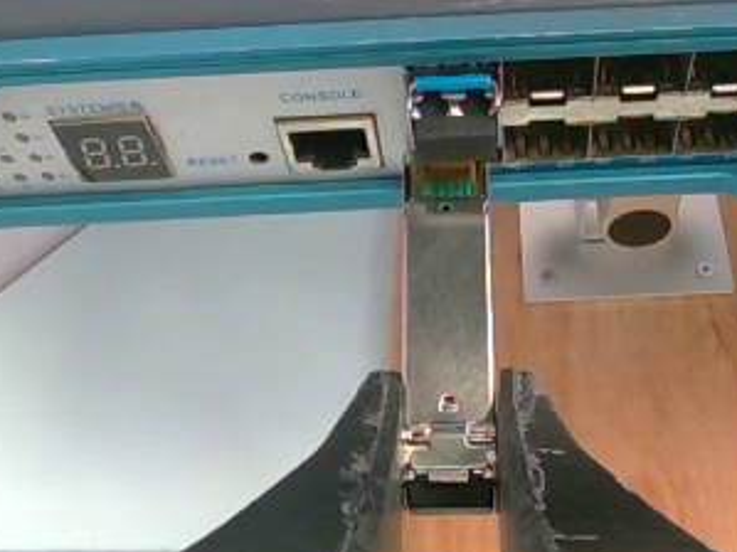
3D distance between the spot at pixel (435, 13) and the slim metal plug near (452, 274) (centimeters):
4.0
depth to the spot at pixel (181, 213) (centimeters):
17.8
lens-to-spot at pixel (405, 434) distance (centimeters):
13.8
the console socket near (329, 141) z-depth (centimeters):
16.4
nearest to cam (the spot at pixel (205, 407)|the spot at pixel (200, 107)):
spot at pixel (200, 107)
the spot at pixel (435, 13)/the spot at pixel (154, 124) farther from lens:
spot at pixel (154, 124)
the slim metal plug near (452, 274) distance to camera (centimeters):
15.1
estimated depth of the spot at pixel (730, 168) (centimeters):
16.3
